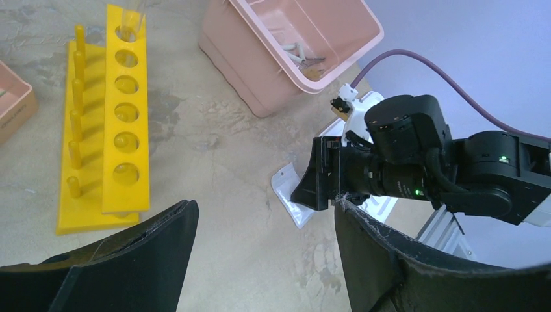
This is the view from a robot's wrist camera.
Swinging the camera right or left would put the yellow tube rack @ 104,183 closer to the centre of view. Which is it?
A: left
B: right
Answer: A
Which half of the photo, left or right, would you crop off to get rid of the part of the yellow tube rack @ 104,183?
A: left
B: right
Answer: A
